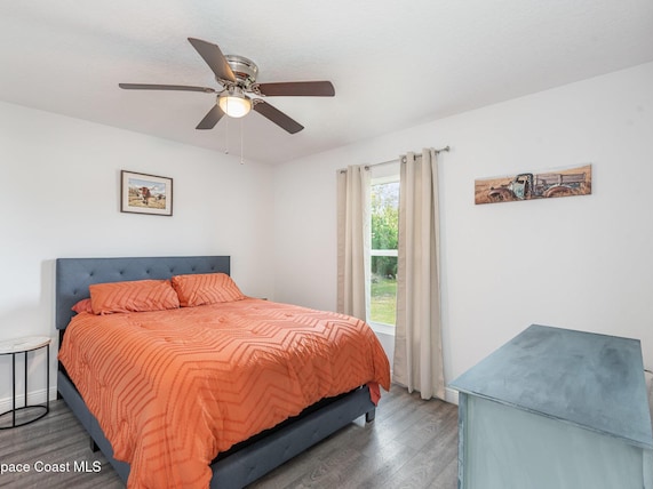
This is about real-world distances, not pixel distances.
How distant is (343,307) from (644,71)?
117 inches

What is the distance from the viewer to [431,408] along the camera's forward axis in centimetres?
283

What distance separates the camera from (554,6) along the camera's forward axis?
1665 mm

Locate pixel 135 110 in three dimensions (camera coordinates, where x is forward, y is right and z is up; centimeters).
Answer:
(277, -167, 117)

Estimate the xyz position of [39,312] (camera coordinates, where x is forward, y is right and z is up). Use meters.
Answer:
(2.75, -2.52, -0.60)

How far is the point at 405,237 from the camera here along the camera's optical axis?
126 inches

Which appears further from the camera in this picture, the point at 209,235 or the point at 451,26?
the point at 209,235

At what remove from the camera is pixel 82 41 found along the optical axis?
72.5 inches

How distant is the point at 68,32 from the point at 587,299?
12.0 feet

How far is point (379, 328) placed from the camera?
361 centimetres

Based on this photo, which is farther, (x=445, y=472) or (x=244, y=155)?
(x=244, y=155)

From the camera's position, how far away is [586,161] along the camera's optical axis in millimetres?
2355

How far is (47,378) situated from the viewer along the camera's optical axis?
8.94 feet

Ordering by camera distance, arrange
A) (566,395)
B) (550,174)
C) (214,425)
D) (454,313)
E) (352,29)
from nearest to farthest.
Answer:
(566,395), (214,425), (352,29), (550,174), (454,313)

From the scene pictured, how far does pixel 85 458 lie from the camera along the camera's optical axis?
201cm

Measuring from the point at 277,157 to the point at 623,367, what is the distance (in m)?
3.80

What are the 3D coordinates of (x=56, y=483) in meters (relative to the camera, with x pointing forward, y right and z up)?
(1.79, -1.53, -1.36)

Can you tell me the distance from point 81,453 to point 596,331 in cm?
351

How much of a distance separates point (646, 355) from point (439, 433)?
1.39 m

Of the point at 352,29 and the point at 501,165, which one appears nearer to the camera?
the point at 352,29

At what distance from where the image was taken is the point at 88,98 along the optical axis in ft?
8.35

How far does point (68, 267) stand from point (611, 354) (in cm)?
381

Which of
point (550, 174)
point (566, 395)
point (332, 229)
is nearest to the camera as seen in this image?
point (566, 395)
